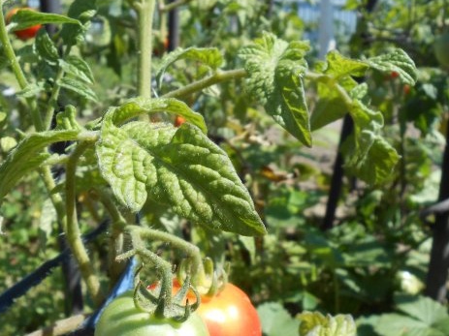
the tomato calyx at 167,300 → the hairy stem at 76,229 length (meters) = 0.106
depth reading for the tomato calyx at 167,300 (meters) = 0.436
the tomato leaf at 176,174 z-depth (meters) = 0.399
